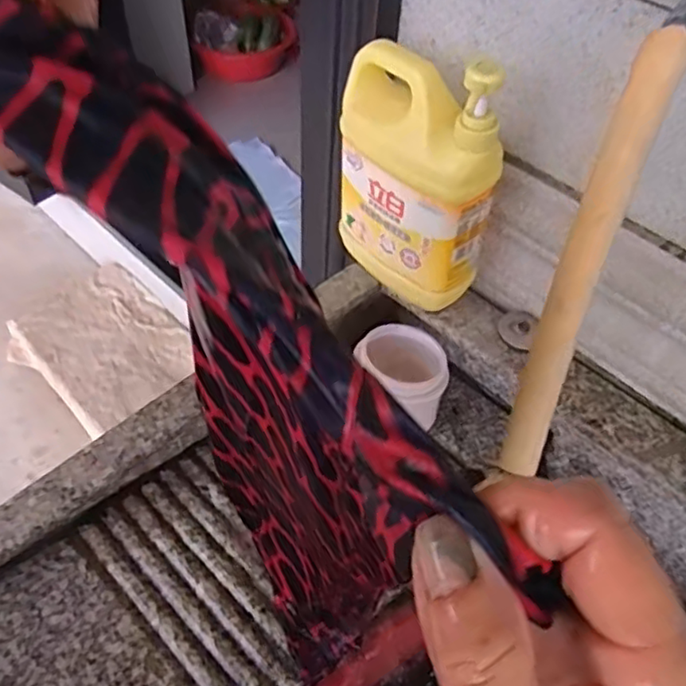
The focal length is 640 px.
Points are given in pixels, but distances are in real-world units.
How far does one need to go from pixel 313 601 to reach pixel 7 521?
0.237 m

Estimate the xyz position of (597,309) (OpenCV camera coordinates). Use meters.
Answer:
(0.223, -0.030, 0.561)

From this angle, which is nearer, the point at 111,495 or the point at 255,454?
the point at 255,454

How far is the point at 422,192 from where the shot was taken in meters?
0.529

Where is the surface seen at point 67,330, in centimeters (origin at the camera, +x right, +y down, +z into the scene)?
(-61.4, -2.7, 142.4)

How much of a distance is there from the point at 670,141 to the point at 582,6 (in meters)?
0.112

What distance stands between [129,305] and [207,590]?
1.047 metres

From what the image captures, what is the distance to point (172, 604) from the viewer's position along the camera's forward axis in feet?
1.625

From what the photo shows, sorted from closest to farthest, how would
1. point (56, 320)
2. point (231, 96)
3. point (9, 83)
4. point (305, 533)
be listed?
point (9, 83), point (305, 533), point (56, 320), point (231, 96)

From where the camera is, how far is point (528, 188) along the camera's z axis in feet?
1.807

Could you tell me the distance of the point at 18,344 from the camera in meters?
1.429

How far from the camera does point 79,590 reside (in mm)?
489

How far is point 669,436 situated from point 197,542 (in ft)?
1.368

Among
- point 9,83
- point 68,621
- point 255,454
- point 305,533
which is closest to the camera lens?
point 9,83

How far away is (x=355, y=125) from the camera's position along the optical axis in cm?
56.0

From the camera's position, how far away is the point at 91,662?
456 millimetres

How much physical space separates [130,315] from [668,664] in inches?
55.84

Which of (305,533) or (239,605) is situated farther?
(239,605)

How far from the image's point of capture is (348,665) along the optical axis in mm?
506

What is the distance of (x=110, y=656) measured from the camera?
460 mm

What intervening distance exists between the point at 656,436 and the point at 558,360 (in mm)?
262

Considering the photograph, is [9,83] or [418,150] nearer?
[9,83]

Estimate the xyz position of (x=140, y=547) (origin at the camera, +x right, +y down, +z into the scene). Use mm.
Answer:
(-166, 168, 524)
